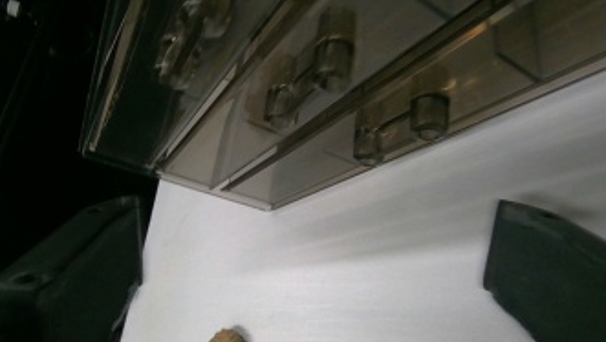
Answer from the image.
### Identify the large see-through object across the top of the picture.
A clear plastic drawer unit.

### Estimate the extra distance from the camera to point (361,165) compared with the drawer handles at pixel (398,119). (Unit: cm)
3.3 centimeters

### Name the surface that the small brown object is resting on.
A white tabletop.

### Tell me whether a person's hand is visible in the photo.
No, there is no person's hand in view.

